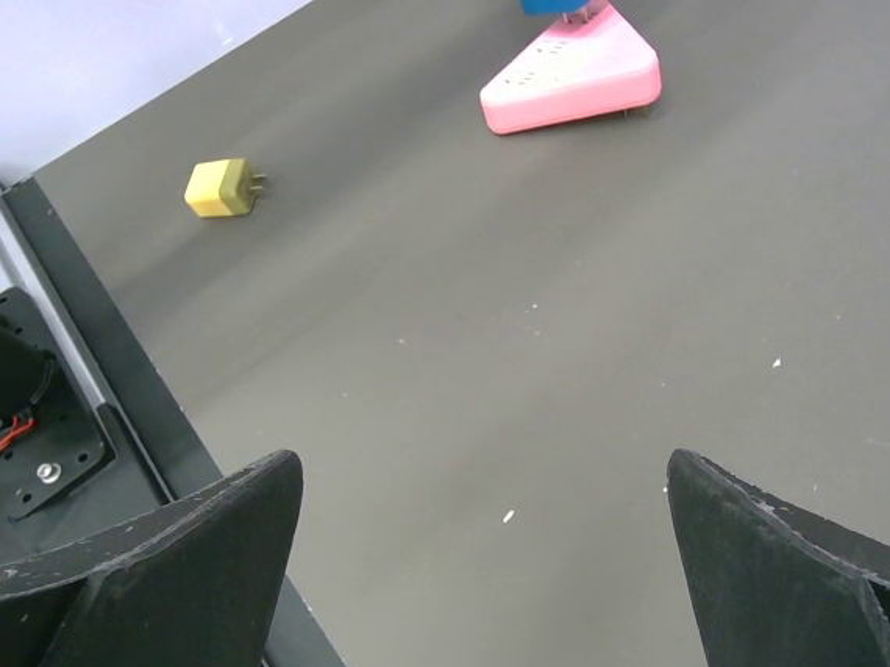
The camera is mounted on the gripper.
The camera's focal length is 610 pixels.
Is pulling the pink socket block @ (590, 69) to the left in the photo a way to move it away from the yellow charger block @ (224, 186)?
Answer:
no
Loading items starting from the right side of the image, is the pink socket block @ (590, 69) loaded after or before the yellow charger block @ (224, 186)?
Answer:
before
